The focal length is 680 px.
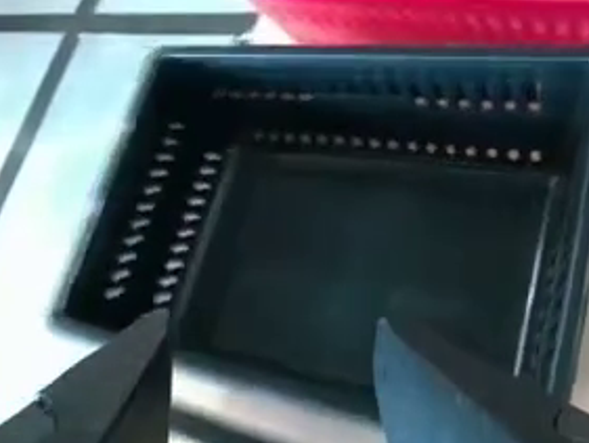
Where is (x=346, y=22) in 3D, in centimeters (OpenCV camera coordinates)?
(1.9, -7.4, 25.6)

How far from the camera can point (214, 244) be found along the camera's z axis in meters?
0.27

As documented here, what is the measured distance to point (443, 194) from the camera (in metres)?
0.25

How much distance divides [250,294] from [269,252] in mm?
18

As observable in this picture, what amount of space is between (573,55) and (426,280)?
0.09 m

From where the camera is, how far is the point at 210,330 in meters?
0.26

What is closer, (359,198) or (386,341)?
(386,341)

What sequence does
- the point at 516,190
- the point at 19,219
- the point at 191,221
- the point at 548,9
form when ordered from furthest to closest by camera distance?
the point at 19,219 > the point at 191,221 > the point at 516,190 > the point at 548,9

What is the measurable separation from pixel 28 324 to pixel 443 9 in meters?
1.50

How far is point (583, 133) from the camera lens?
19.7 centimetres

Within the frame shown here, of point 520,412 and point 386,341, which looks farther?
point 386,341

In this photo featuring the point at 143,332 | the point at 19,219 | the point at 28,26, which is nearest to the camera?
the point at 143,332

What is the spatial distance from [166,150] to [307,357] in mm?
93

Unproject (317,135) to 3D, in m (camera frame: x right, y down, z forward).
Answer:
(0.008, -0.032, 0.259)

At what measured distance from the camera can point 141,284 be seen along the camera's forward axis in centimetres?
24.6

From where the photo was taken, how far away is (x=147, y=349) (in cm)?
8.8

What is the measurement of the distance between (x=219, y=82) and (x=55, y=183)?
5.099 ft

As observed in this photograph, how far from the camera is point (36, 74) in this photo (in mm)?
1910

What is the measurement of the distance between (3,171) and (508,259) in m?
1.78

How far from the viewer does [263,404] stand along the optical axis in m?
0.24

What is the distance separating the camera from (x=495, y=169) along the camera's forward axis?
24.1cm

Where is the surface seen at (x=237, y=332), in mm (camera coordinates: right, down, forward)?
(-22, 42, 256)

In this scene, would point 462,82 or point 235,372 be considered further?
point 235,372
